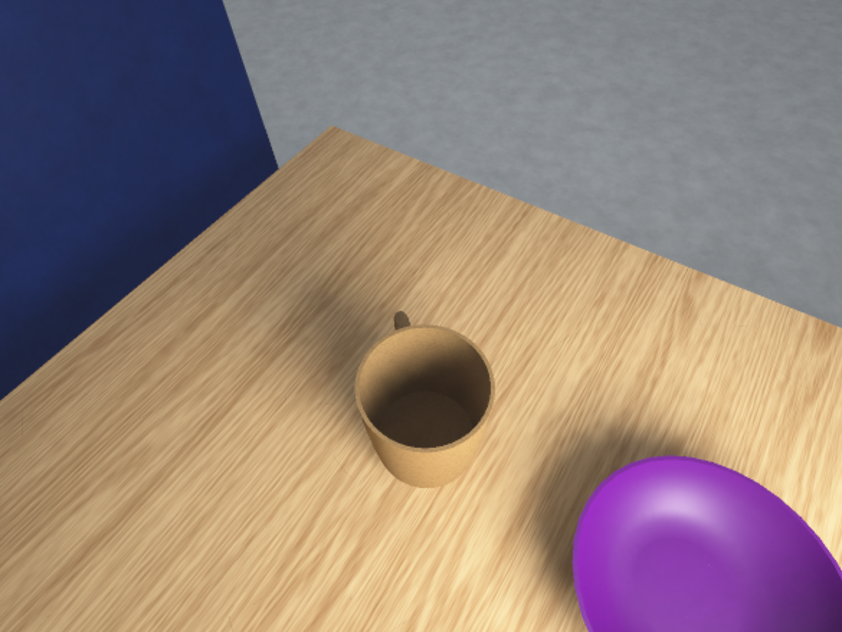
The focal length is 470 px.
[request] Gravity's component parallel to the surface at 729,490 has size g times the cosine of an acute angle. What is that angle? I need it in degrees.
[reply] 36 deg
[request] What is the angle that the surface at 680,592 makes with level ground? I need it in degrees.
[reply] 0 deg
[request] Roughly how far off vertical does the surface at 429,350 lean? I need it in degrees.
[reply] 1 deg
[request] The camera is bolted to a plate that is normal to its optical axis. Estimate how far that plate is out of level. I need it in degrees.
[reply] 34 deg
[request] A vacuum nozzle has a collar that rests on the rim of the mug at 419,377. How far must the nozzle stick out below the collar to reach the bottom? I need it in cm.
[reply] 10.1cm
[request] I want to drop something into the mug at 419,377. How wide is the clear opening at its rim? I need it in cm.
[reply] 8.8cm
